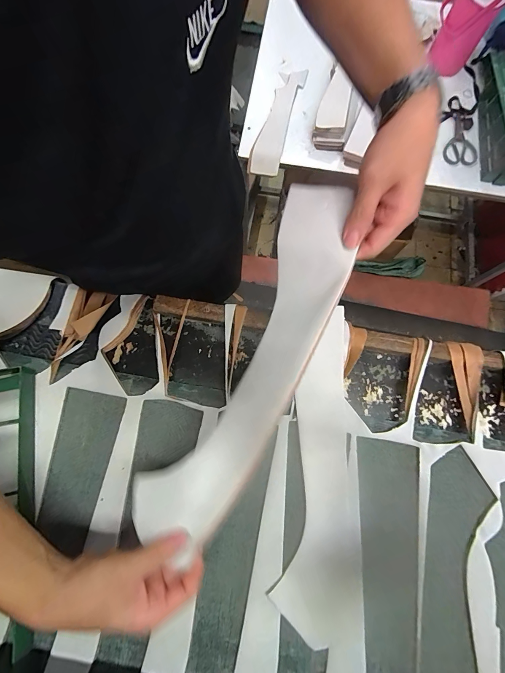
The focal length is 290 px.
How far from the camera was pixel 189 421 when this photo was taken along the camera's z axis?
43.7 cm

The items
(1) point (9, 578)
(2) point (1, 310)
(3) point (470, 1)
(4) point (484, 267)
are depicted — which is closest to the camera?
(1) point (9, 578)

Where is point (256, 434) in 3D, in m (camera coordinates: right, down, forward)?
(0.004, 0.099, 0.297)

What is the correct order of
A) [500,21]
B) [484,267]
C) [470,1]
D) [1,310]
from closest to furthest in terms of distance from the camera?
[1,310], [470,1], [500,21], [484,267]

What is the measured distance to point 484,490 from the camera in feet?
1.39

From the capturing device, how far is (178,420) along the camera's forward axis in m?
0.44

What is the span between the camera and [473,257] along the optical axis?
1.58 m

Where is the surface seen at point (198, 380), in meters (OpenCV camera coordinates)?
(-0.088, 0.071, 0.477)

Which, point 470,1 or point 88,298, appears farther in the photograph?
point 470,1

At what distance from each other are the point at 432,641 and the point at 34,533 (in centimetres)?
50.3

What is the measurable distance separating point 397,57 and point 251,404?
0.35 metres

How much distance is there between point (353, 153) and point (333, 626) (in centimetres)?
109.2

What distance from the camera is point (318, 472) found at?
0.42 m

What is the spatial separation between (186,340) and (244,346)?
9.7cm

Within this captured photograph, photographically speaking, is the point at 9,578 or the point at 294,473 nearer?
the point at 9,578

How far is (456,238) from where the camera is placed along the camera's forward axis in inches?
65.03

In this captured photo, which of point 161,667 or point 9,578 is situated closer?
point 9,578

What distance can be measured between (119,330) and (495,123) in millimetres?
1265

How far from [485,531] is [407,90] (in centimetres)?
54.4

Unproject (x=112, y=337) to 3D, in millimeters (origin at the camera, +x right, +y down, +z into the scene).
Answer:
(-224, 2, 469)

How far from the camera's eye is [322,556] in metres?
0.39

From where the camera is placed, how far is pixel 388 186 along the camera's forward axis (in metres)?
0.27

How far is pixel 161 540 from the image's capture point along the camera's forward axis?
0.31 metres
